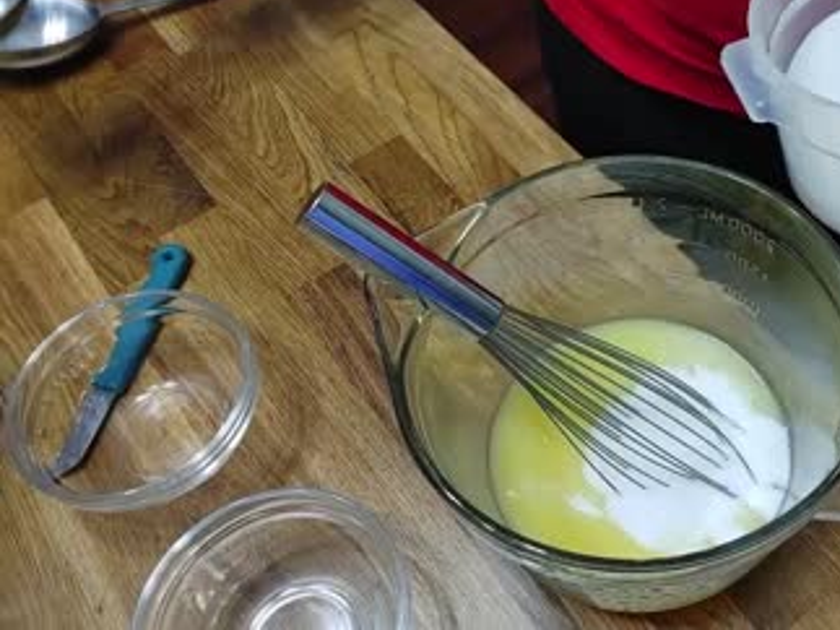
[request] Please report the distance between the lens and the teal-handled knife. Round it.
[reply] 1.2 meters
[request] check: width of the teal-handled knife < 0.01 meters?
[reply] no
